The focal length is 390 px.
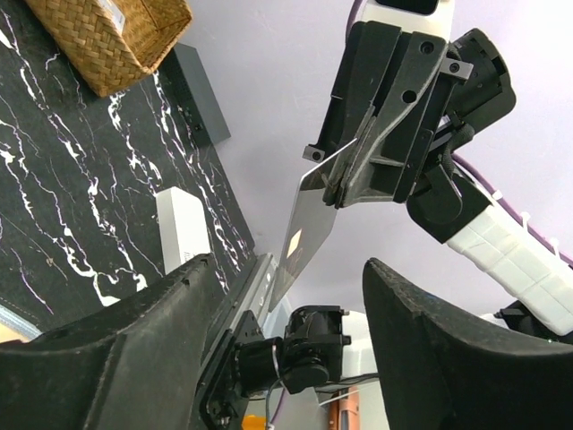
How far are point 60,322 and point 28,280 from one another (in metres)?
0.038

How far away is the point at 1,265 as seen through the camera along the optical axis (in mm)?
252

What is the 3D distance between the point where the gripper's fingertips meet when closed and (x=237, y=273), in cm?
46.7

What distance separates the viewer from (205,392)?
1.388 feet

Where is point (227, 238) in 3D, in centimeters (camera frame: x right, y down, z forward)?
(-9.1, 3.7, 60.9)

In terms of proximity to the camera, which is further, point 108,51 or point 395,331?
point 108,51

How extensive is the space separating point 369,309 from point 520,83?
0.605 m

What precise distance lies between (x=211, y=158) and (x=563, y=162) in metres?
0.577

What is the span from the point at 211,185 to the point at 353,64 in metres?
0.418

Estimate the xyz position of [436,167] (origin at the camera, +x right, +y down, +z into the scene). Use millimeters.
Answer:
(122, -38, 313)

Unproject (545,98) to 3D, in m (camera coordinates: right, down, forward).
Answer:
(0.403, -0.180, 0.590)

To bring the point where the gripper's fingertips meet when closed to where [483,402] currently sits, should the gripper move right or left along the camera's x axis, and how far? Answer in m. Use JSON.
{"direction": "right", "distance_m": 0.030}

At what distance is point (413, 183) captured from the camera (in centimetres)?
24.9

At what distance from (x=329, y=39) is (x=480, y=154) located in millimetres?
311

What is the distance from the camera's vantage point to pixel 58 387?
0.054 metres

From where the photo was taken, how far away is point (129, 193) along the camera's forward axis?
0.405m

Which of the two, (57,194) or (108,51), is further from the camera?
(108,51)

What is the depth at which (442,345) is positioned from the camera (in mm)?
73

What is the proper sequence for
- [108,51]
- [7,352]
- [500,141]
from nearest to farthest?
[7,352], [108,51], [500,141]

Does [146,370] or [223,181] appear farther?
[223,181]

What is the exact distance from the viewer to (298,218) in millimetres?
136

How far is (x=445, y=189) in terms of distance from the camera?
31.8 centimetres

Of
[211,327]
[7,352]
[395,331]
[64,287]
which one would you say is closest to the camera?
[7,352]

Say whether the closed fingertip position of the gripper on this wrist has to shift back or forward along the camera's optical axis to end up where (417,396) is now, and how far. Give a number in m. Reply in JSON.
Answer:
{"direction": "back", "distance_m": 0.062}

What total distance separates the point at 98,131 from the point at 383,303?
0.364 m

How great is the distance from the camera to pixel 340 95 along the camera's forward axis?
0.251 meters

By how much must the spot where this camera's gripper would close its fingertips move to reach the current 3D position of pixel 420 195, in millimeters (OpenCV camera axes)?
(112, -35, 174)
